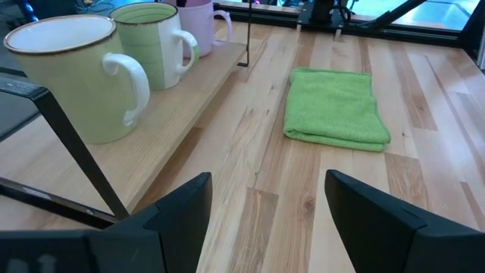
Range to the shelf board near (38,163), in millimetres?
Close to 272 mm.

How far does the TCP still need to travel forward to reach the level of the pink mug, in millimetres?
I'd say 343 mm.

Give the lateral move that would center the gripper on the shelf board. (in millimetres)
It comes to 242 mm to the left.

